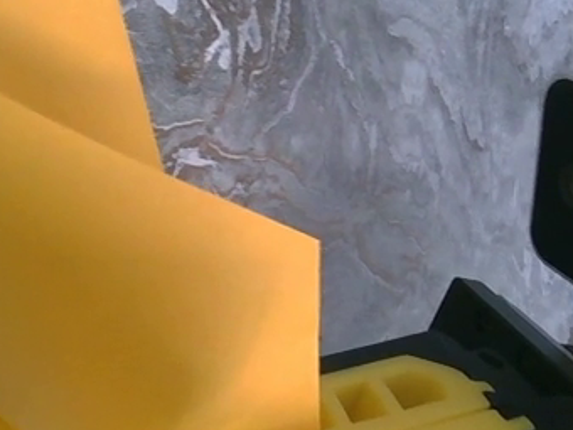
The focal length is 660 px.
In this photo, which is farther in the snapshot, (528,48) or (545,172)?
(528,48)

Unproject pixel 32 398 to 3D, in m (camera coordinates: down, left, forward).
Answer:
(0.027, 0.038, 0.095)

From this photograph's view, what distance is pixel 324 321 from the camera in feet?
0.59

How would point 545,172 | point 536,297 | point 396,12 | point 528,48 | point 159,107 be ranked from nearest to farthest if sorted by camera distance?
point 159,107
point 545,172
point 396,12
point 528,48
point 536,297

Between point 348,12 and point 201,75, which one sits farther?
point 348,12

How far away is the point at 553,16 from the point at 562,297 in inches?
9.71

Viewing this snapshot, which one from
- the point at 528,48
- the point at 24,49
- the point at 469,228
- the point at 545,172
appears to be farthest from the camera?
the point at 528,48

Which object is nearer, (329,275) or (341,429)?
(341,429)

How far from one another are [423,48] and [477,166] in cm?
8.9

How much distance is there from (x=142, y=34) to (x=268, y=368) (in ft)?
0.20

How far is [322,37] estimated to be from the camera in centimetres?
16.8

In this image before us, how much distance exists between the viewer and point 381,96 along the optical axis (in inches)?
7.96

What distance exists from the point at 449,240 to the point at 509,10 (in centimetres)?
12.5

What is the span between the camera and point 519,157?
0.37 metres

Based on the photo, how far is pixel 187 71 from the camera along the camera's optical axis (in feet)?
0.41

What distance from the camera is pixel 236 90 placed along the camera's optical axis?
13.7 centimetres

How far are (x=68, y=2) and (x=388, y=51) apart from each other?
12.4 cm

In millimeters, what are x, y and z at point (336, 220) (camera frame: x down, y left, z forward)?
(2, -13, 182)

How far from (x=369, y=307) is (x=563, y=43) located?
32.7 centimetres

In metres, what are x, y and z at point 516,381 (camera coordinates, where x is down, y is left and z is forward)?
(0.036, -0.049, 0.142)

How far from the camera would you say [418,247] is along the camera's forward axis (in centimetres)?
24.1

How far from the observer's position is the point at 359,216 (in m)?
0.20

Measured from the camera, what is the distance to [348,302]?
193mm
